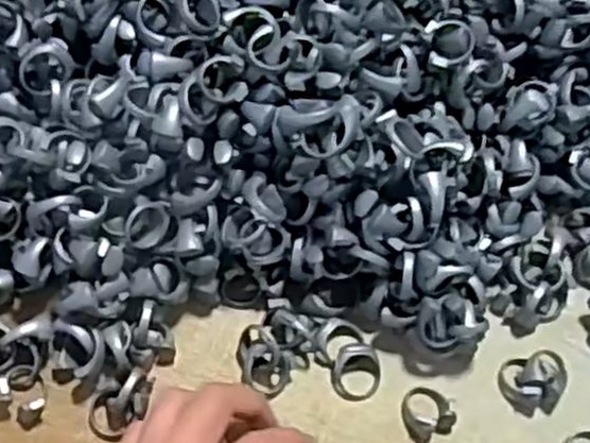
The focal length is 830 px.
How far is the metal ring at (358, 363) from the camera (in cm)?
38.5
